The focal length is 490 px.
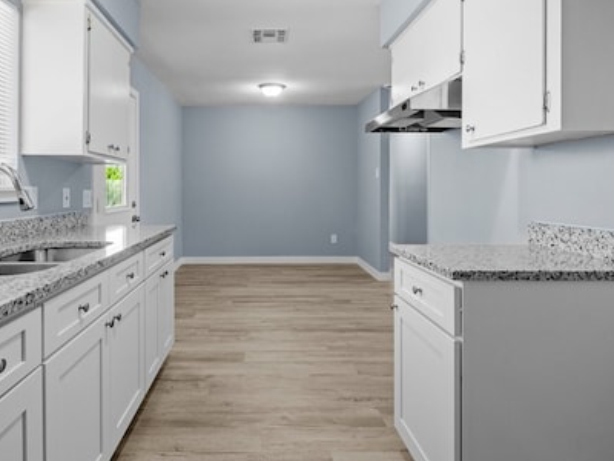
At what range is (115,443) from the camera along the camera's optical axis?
1.94 m

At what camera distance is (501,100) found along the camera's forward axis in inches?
74.2

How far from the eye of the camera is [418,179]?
21.4 feet

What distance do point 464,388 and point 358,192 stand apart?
19.7 ft

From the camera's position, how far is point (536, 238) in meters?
2.22

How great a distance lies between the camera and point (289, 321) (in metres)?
4.29

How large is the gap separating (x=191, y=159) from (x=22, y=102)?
5.06m

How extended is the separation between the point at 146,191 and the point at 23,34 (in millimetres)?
3030

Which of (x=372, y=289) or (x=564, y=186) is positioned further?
(x=372, y=289)

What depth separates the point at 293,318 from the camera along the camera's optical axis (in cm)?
439

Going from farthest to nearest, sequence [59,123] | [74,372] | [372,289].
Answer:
[372,289], [59,123], [74,372]

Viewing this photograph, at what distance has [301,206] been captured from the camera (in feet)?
24.8

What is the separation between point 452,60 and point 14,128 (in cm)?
214

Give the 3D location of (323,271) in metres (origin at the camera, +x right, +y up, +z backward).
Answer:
(0.20, -0.55, -6.88)

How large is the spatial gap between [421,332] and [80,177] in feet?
7.64

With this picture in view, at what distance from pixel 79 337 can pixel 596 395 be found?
62.6 inches

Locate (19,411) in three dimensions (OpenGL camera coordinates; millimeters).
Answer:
(-673, -421, -1107)

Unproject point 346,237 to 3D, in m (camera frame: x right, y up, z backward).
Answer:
(0.58, -0.09, -7.65)

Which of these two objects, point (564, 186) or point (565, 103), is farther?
point (564, 186)

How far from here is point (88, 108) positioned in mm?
2432

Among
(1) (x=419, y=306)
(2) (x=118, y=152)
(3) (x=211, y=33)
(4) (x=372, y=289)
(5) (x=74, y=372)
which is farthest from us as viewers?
(4) (x=372, y=289)

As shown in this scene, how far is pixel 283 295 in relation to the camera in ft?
17.5

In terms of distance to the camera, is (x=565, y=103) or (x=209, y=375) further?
(x=209, y=375)
